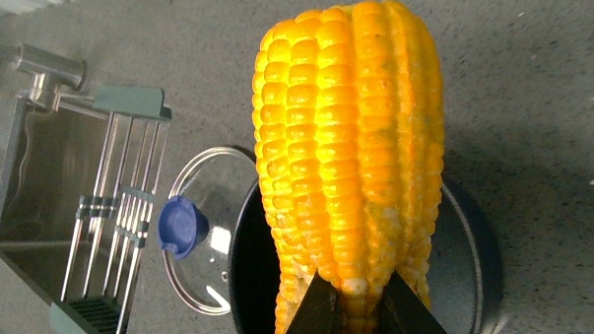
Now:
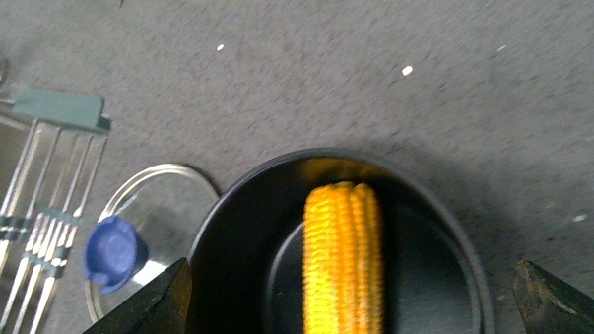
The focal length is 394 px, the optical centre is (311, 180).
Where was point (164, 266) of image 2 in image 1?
[223, 236]
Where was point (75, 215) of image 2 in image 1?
[152, 192]
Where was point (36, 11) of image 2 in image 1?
[103, 14]
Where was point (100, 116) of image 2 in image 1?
[162, 106]
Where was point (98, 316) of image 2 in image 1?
[173, 279]
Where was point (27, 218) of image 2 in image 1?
[114, 197]
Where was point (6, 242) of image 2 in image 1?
[100, 219]
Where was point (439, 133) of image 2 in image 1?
[459, 105]
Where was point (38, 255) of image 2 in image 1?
[126, 228]
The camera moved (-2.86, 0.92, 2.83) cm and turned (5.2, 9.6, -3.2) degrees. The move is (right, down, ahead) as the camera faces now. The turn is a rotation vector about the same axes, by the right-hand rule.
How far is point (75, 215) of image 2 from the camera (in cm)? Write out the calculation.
In image 1: (152, 192)
Lens distortion: small
With the camera's turn undone = (152, 192) rotated by (-5.2, -9.6, 3.2) degrees = (66, 219)
Parallax in x = 66 - 75 = -9 px, too small to triangulate
Depth ≈ 43.5 cm
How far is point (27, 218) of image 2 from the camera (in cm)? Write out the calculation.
In image 1: (114, 197)
Lens distortion: small
With the camera's turn undone = (114, 197) rotated by (-5.2, -9.6, 3.2) degrees = (19, 223)
Parallax in x = 19 - 27 = -8 px, too small to triangulate
Depth ≈ 48.6 cm
